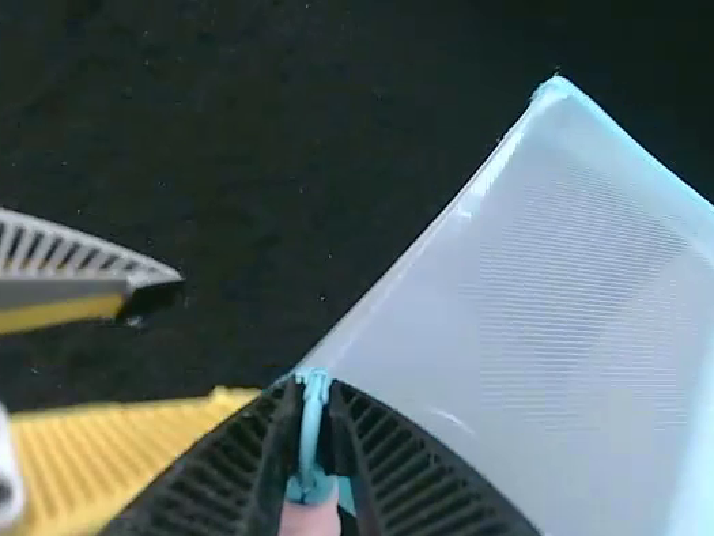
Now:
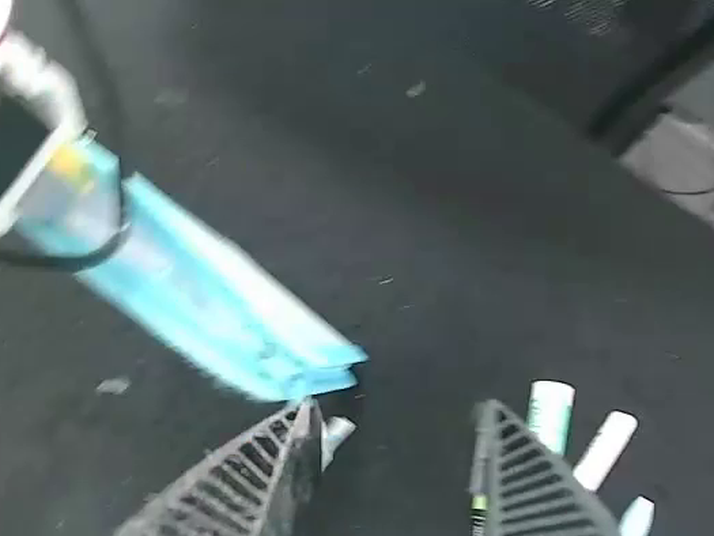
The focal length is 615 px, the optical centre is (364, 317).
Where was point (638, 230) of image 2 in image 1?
out of view
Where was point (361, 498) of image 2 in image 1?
out of view
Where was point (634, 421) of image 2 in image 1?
out of view
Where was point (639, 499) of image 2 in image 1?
out of view
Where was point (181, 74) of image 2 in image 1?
out of view
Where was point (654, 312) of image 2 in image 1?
out of view
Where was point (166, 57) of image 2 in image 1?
out of view
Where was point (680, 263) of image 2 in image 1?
out of view
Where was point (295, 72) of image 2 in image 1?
out of view
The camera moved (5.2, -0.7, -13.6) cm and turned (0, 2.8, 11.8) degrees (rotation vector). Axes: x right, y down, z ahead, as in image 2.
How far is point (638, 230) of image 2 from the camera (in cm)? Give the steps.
Same point in image 1: out of view, so can't triangulate
Depth: about 43.4 cm
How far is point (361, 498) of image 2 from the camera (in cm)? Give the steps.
Same point in image 1: out of view, so can't triangulate
Depth: about 35.4 cm
